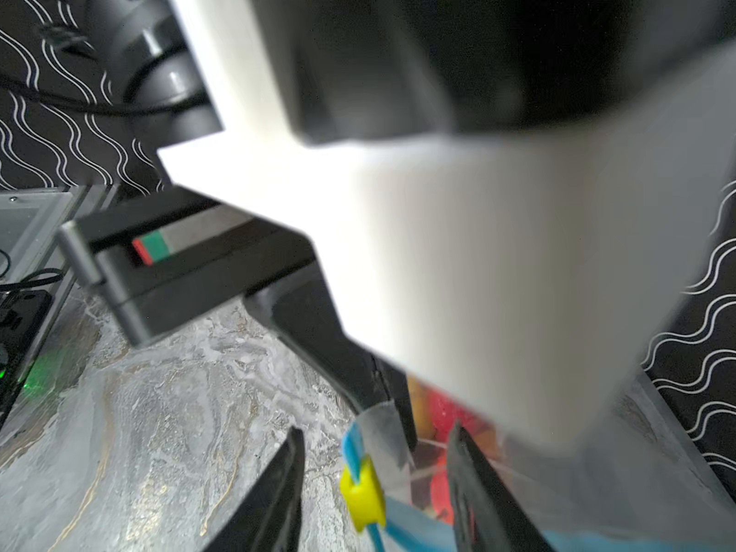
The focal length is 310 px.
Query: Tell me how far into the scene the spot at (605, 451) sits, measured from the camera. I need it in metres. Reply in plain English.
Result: The spot at (605, 451) is at a depth of 0.335 m.
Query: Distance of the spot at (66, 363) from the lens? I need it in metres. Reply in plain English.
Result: The distance between the camera and the spot at (66, 363) comes out to 0.354 m.
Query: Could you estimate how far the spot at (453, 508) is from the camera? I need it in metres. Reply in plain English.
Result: The range from the camera to the spot at (453, 508) is 0.096 m.
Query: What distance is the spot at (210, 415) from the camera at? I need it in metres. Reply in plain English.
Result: The camera is separated from the spot at (210, 415) by 0.332 m.
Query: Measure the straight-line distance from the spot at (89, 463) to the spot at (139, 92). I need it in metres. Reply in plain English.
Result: A straight line from the spot at (89, 463) to the spot at (139, 92) would be 0.357 m long.
